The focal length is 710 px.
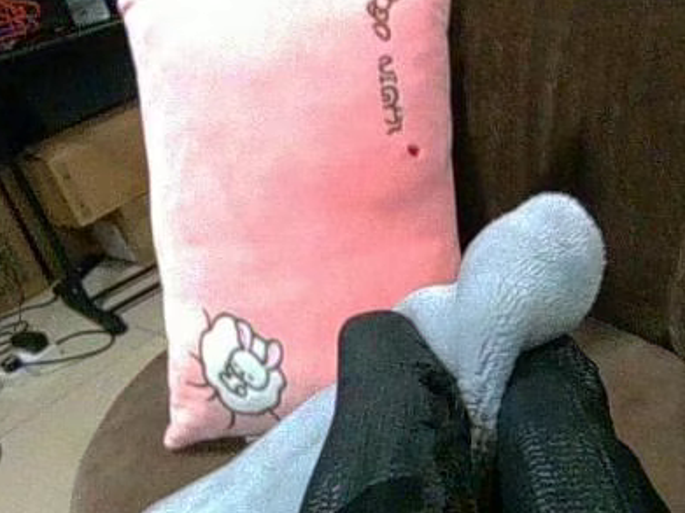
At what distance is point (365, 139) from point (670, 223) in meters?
0.252

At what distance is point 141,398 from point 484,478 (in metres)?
0.745

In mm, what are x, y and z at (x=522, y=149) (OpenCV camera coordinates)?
(176, -104, 688)

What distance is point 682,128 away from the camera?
0.534m

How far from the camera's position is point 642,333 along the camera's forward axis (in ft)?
2.030

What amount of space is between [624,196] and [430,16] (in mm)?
223

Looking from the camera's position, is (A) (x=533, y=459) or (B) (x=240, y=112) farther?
(B) (x=240, y=112)

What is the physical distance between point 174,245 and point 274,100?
0.142 metres

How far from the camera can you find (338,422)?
0.070 metres

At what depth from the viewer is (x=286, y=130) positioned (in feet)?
1.765

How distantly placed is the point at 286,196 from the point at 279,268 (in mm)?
54

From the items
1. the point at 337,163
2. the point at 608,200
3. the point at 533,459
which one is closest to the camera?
the point at 533,459

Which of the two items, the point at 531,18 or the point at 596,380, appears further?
the point at 531,18

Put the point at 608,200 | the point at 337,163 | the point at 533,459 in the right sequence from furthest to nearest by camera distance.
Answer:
the point at 608,200 → the point at 337,163 → the point at 533,459

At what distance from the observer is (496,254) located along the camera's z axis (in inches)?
3.25

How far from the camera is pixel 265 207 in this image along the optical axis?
0.543 metres

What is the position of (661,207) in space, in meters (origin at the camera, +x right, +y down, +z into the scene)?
(0.258, -0.040, 0.559)

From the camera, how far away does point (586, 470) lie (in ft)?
0.200

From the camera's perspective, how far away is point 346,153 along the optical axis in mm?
530

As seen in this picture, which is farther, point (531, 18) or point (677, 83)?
point (531, 18)

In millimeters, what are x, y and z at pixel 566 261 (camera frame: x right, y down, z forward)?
(25, 1, 80)

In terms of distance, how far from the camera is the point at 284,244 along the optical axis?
0.541 metres

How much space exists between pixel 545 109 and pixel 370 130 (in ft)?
0.723
